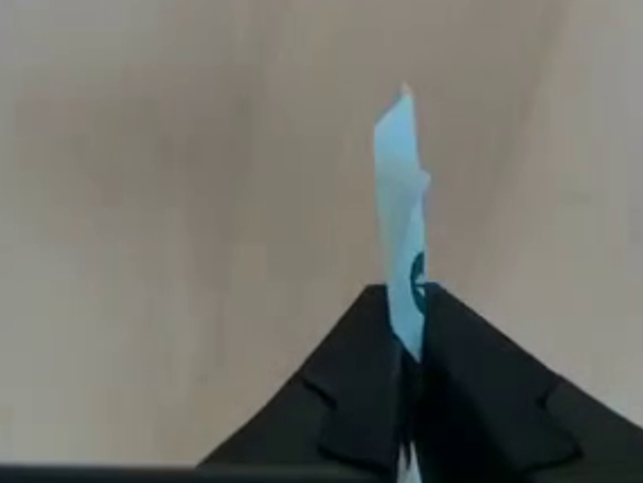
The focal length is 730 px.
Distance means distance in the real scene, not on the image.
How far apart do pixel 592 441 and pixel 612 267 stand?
9.5 centimetres

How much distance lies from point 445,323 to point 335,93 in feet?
0.191

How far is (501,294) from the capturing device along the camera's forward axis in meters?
0.150

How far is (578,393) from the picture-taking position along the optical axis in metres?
0.073

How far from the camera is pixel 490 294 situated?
0.490ft

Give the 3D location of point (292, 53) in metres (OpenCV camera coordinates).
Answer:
(-0.005, -0.034, 0.130)

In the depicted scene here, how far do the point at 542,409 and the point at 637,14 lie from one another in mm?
95

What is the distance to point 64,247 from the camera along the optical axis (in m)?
0.137

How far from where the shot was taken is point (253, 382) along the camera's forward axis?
151 millimetres

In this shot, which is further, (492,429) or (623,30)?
(623,30)

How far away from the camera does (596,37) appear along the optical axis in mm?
134

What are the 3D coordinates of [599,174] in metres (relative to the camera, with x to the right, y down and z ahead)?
(0.054, -0.013, 0.143)

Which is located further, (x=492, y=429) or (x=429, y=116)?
(x=429, y=116)

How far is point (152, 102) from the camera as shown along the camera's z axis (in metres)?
0.130

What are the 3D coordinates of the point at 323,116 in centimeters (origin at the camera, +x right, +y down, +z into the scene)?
(0.0, -2.3, 13.4)

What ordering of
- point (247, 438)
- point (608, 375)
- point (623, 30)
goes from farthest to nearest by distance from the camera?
point (608, 375) > point (623, 30) > point (247, 438)

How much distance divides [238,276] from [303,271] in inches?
0.50

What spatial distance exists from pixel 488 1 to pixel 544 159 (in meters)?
0.032

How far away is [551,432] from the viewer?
0.211 ft

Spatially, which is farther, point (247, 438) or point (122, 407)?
point (122, 407)

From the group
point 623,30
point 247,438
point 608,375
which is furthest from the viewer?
point 608,375

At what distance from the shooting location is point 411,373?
0.088 m
